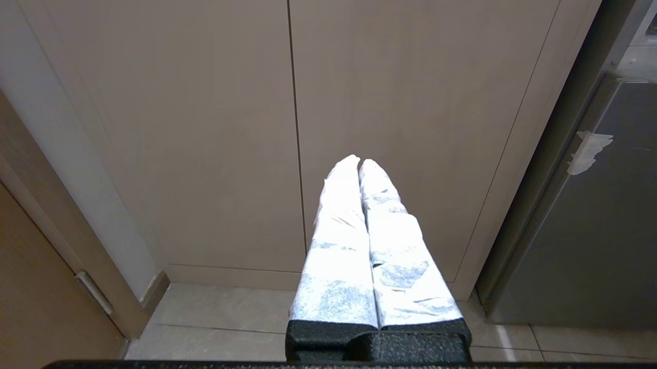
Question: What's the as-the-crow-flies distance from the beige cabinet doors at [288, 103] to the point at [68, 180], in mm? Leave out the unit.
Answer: 481

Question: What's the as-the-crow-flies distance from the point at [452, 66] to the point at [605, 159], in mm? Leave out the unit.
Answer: 302

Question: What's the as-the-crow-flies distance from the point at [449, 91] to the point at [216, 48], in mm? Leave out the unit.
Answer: 422

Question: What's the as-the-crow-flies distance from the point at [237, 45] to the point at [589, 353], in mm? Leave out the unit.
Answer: 1127

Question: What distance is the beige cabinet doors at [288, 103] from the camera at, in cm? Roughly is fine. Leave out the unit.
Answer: 64

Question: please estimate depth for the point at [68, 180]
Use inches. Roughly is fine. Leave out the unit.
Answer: 27

